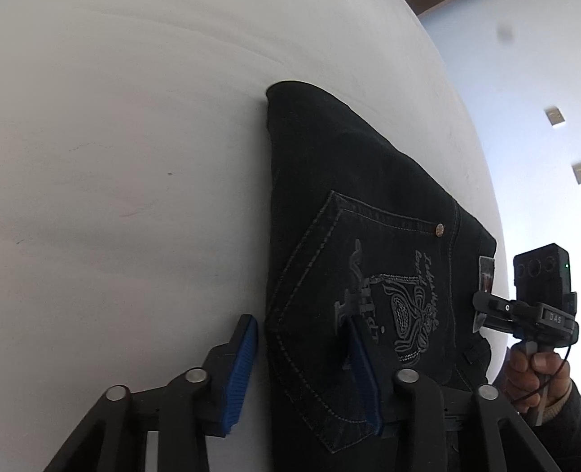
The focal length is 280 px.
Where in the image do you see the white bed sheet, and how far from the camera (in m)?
(107, 165), 0.101 m

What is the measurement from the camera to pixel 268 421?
0.390 ft

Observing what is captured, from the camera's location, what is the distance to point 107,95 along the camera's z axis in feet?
0.341

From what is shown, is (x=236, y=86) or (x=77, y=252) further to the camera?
(x=236, y=86)

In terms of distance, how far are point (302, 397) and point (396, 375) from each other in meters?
0.052

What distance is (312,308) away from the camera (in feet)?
0.389

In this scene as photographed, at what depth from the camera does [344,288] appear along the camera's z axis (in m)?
0.128

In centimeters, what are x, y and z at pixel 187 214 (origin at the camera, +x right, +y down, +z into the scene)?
(-4.6, -1.0, 11.9)

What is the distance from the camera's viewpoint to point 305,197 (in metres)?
0.133

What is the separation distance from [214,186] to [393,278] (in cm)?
11.4

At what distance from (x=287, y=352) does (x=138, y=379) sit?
6.5 cm

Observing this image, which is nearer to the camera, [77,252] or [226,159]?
[77,252]

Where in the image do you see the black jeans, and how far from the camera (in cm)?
[354, 241], 13.9 cm

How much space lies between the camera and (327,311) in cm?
12.0

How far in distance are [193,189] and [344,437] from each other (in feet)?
0.458

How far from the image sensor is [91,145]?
9.7 centimetres

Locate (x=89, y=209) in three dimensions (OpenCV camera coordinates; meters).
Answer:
(-0.082, -0.013, 0.093)

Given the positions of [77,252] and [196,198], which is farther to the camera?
[196,198]

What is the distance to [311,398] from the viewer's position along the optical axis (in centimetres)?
11.2
